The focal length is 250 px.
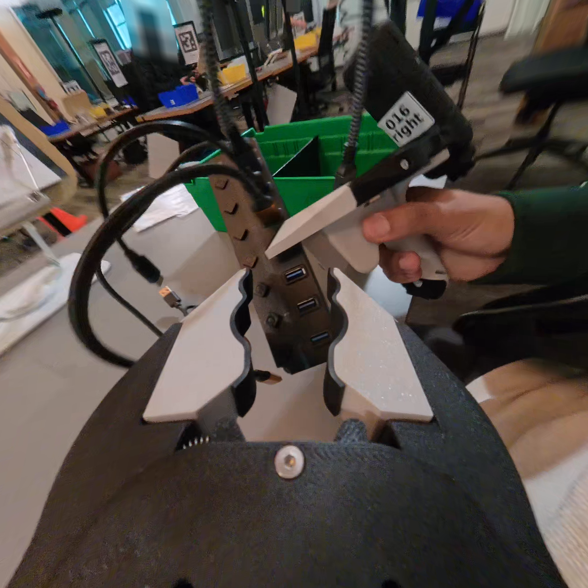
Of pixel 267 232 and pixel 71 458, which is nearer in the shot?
pixel 71 458

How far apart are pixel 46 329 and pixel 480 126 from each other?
3.11 meters

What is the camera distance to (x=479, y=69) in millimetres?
3301

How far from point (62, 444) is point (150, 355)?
0.26m

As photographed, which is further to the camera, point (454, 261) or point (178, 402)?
point (454, 261)

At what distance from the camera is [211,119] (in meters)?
2.21

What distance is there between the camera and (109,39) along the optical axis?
469.4 centimetres

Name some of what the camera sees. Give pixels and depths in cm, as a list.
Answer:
- loose gold plug [267,378]: 19.6 cm
- green bin [318,187]: 27.8 cm
- black USB hub [286,318]: 16.1 cm

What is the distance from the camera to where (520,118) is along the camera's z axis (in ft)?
6.33

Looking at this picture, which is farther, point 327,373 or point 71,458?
point 327,373

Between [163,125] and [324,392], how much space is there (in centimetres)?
14.0

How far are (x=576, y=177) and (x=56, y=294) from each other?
243.9cm

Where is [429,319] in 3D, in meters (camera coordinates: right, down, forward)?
(0.565, 0.108, 1.028)

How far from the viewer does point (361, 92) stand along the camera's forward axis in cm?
13.2

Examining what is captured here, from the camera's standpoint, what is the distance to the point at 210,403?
0.213ft

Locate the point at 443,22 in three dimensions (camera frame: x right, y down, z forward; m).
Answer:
(1.120, -2.029, 1.846)

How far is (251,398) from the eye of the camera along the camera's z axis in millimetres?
75

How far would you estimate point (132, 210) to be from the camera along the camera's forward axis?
74 mm
